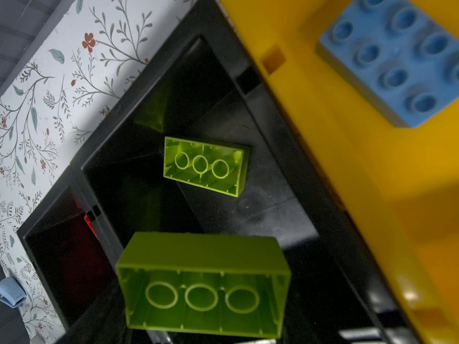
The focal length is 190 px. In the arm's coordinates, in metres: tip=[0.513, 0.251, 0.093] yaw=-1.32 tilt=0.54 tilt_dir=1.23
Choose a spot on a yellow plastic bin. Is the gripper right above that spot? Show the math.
Yellow plastic bin: at (410, 178)
Going straight down, the gripper lands at: (246, 219)
Gap right in the picture ≈ 0.094 m
Gap up in the picture ≈ 0.044 m
Picture right, in the arm's axes = (cos(yaw), sin(yaw)) = (cos(-1.32), sin(-1.32)) = (0.248, -0.969)
Picture up, in the arm's axes = (-sin(yaw), cos(yaw)) = (0.969, 0.248)
Move = gap right × picture right + gap up × picture up = 0.094 × (0.248, -0.969) + 0.044 × (0.969, 0.248) = (0.066, -0.080) m
Target = tip + move = (0.513, 0.251) + (0.066, -0.080) = (0.579, 0.171) m
Length of the move = √(0.066² + (-0.080)²) = 0.104 m
Lined up (within 0.02 m)? 0.104 ≥ 0.02, so no
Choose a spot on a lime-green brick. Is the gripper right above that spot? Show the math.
Lime-green brick: at (209, 166)
Going straight down, the gripper lands at: (246, 219)
Gap right in the picture ≈ -0.024 m
Gap up in the picture ≈ 0.043 m
Picture right, in the arm's axes = (cos(yaw), sin(yaw)) = (cos(-1.32), sin(-1.32)) = (0.248, -0.969)
Picture up, in the arm's axes = (-sin(yaw), cos(yaw)) = (0.969, 0.248)
Move = gap right × picture right + gap up × picture up = -0.024 × (0.248, -0.969) + 0.043 × (0.969, 0.248) = (0.036, 0.034) m
Target = tip + move = (0.513, 0.251) + (0.036, 0.034) = (0.549, 0.285) m
Length of the move = √(0.036² + 0.034²) = 0.050 m
Lined up (within 0.02 m)? 0.050 ≥ 0.02, so no
